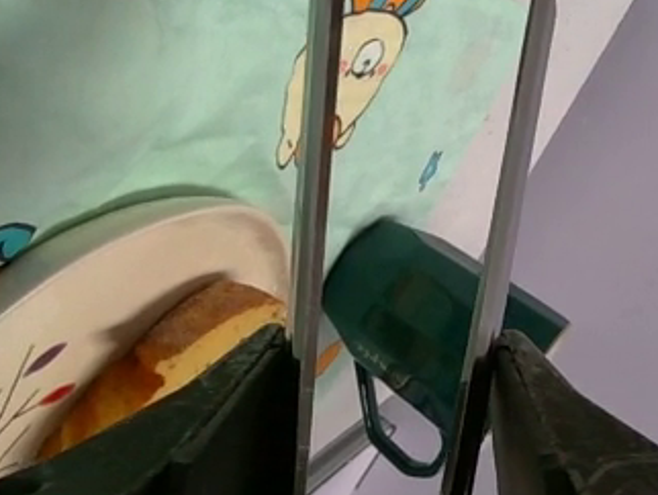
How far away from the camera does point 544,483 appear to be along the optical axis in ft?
0.290

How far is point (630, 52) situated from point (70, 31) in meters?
0.615

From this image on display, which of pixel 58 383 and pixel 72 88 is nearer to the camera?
pixel 72 88

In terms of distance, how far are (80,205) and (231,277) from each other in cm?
9.7

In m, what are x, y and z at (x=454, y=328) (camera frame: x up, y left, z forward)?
(-0.038, -0.060, 0.379)

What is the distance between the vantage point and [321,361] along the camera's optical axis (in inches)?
19.32

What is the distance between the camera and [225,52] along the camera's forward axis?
0.224 meters

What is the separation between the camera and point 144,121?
21.3 centimetres

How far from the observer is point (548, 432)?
3.60 inches

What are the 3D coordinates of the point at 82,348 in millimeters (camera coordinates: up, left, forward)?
(-30, 72, 247)

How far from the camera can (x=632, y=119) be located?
695 mm

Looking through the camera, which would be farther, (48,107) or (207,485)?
(48,107)

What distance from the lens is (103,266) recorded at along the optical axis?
0.756 feet

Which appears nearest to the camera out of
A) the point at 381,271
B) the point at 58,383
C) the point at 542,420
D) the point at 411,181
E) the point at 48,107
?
the point at 542,420

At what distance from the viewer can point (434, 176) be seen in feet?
1.493

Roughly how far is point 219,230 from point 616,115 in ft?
1.747

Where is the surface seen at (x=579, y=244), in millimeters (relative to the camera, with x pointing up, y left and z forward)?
(3, -237, 739)

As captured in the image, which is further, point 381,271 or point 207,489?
point 381,271

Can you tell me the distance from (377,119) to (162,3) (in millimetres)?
159

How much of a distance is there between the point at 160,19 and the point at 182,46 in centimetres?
1.3

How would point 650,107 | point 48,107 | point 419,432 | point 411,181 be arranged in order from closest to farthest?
point 48,107 < point 411,181 < point 650,107 < point 419,432

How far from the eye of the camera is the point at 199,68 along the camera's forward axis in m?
0.219
